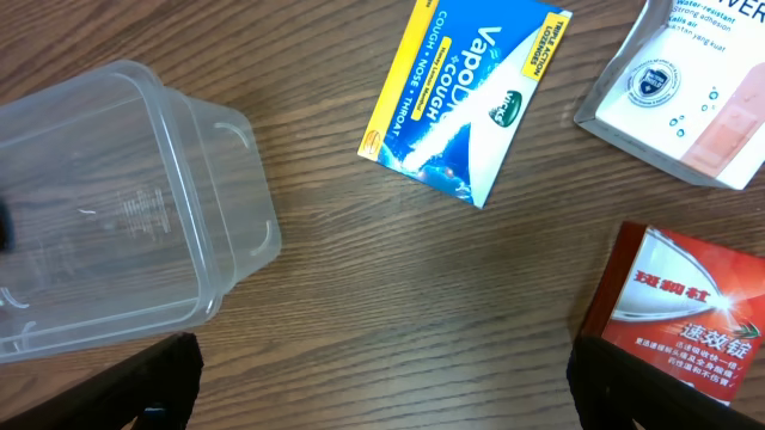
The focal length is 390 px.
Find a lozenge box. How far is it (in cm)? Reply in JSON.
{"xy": [479, 43], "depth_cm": 20.8}
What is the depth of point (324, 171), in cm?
26.9
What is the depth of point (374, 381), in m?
0.282
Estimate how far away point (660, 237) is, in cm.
19.9
